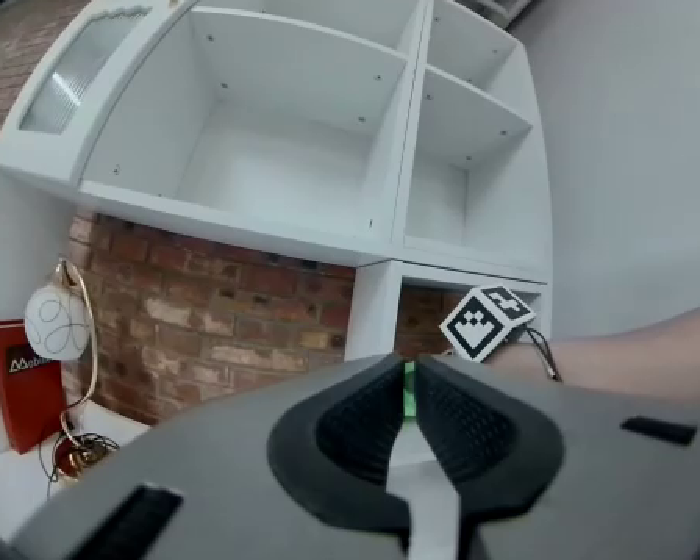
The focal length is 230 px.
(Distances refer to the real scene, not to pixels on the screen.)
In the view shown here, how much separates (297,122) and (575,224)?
2.826ft

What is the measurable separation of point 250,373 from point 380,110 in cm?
64.3

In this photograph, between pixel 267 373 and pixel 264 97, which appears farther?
pixel 267 373

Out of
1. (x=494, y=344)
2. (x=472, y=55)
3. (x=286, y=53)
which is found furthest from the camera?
(x=472, y=55)

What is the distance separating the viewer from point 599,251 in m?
0.437

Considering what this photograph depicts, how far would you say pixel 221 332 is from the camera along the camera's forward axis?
538 mm

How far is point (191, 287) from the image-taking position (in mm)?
526

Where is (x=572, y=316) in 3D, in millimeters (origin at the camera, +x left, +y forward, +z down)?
(-653, 520, 144)

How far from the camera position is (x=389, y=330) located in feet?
0.888

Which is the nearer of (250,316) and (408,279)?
(408,279)

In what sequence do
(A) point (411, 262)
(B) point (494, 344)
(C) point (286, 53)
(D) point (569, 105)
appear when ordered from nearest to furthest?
(B) point (494, 344), (A) point (411, 262), (C) point (286, 53), (D) point (569, 105)

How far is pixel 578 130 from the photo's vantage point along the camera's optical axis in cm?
45.0

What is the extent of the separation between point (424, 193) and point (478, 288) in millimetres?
372

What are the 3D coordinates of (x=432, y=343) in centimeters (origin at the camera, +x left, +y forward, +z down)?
(-21.1, 60.4, 17.5)

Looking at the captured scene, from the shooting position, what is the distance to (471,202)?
1.732ft

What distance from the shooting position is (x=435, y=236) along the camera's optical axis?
53.9cm

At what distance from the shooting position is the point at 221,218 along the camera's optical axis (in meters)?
0.239

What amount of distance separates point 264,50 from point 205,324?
1.850 feet

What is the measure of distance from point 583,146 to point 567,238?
0.330 meters

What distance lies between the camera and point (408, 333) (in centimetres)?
59.5

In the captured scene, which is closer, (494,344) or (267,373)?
(494,344)

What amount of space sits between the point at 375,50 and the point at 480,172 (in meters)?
0.385

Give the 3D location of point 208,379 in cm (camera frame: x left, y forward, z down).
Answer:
(33.5, 53.6, 23.6)
